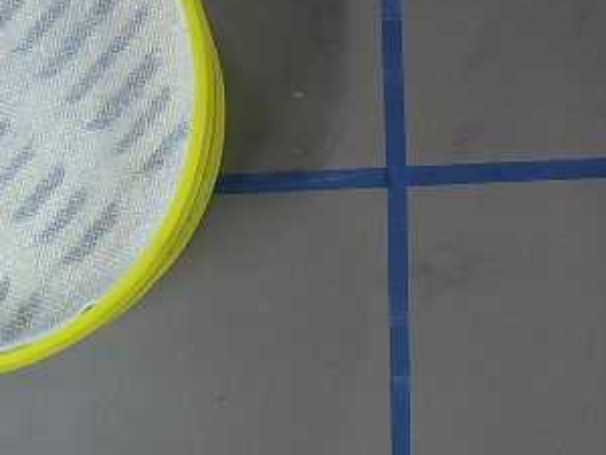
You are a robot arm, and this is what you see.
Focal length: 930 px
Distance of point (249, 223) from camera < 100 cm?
yes
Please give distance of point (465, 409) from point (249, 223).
About 14.6 cm apart.
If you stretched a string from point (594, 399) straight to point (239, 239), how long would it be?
That's roughly 20.0 cm.
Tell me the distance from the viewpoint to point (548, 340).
Depth: 47.7 cm.
